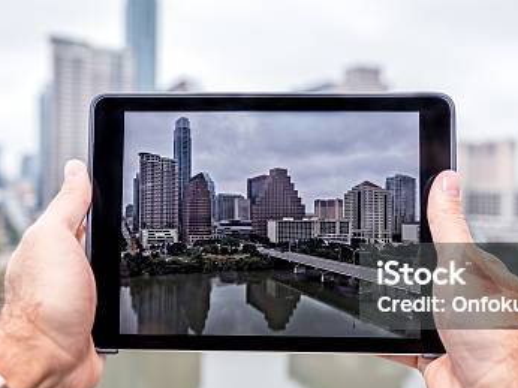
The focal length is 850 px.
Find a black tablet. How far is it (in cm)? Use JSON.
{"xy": [255, 214], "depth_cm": 55.2}
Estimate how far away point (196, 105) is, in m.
0.55
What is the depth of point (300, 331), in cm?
55.1
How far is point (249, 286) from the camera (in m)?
0.56
